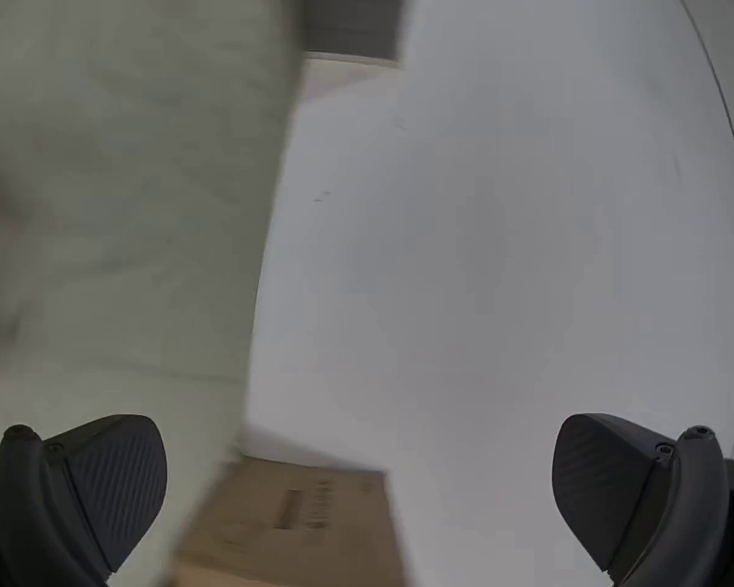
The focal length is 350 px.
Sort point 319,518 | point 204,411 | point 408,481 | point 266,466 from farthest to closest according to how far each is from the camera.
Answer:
point 408,481
point 266,466
point 319,518
point 204,411

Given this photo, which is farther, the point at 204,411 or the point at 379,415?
the point at 379,415

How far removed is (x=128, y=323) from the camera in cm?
39.3

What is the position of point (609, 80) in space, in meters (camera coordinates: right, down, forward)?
(1.181, -0.977, 1.187)

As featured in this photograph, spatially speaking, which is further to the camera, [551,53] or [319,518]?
[551,53]

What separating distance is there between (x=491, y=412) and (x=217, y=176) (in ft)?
3.617

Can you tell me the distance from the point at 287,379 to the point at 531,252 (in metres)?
0.952

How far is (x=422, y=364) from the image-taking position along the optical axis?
1139mm

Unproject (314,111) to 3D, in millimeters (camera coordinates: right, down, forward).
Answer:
(-191, -663, 1149)

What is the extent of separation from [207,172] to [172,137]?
0.135 m

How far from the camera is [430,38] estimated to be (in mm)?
1170

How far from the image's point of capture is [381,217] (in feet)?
3.761

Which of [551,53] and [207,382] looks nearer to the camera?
[207,382]

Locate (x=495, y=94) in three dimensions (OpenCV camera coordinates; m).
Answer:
(0.518, -0.772, 1.168)

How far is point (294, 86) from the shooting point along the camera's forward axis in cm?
100.0

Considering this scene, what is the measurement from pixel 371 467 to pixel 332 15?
155.7cm

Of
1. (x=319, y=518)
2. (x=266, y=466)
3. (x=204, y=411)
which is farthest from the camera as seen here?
(x=266, y=466)

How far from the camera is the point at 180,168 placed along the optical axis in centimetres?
46.5

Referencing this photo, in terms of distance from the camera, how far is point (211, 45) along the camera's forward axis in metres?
0.435

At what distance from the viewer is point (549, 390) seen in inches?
44.90

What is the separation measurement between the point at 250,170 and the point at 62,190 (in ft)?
1.875

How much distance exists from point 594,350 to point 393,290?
2.676 ft

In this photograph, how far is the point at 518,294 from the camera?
114.8 cm
